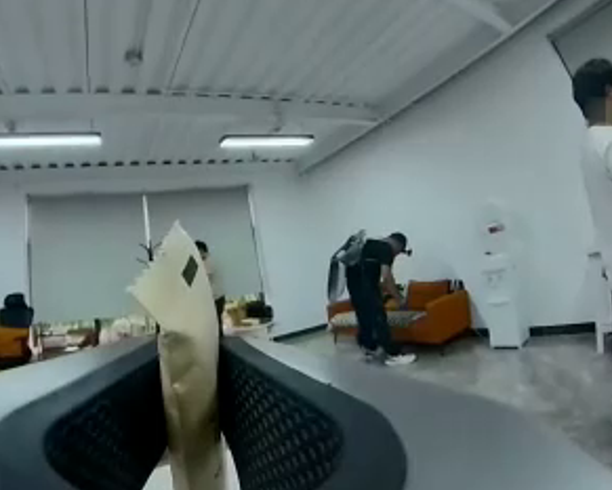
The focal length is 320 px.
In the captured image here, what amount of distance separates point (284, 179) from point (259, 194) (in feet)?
1.840

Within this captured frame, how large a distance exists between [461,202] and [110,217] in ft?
14.162

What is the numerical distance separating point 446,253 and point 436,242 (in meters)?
0.169

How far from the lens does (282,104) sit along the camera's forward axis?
319.9cm

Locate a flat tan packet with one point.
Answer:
(184, 341)

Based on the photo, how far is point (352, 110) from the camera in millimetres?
3748

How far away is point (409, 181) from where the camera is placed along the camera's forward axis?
154.90 inches

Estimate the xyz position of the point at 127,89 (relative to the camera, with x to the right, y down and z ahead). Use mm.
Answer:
(-1490, -1329, 2207)

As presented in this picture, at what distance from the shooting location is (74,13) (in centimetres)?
126.2

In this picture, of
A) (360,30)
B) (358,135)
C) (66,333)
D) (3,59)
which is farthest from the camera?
(358,135)

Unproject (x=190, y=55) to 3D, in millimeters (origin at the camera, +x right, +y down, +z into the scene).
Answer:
(-833, -1467, 2065)

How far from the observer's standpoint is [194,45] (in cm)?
196.0

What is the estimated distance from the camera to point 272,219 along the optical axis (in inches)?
201.20

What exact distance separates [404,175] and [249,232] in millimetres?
2383

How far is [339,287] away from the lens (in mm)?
3561

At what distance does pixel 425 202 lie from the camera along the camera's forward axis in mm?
3800

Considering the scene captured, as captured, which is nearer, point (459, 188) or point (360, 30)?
point (360, 30)

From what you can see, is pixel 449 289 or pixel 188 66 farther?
pixel 449 289
